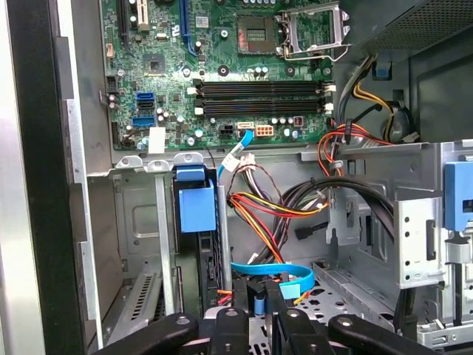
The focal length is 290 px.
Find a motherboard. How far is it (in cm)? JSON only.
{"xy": [197, 69], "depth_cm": 31.3}
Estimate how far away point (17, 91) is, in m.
0.14
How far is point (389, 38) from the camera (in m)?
0.28
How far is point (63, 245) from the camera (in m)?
0.15
